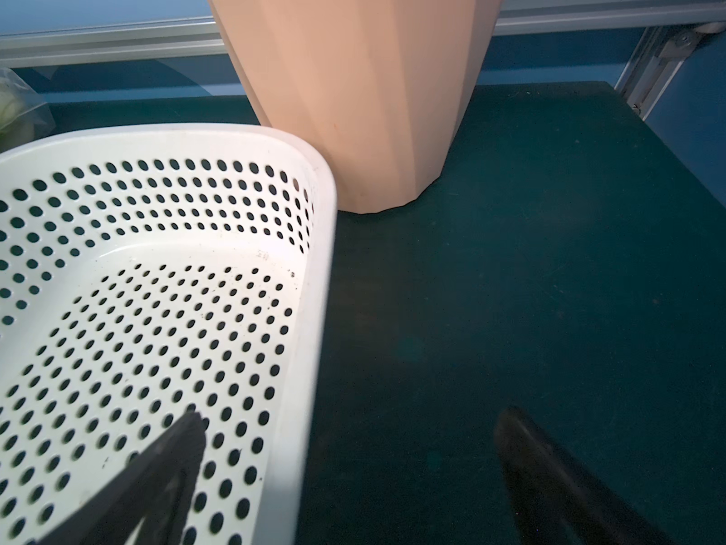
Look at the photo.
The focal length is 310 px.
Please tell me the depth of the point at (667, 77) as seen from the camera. ~32.9 cm.
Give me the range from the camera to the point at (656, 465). ~15.5 cm.
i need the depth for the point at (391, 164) ~20.7 cm.
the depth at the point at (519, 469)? ~9.3 cm.
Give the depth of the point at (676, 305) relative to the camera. ~20.1 cm.
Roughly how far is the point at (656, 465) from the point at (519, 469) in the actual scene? ~11.4 cm.
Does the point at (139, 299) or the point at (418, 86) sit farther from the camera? The point at (139, 299).
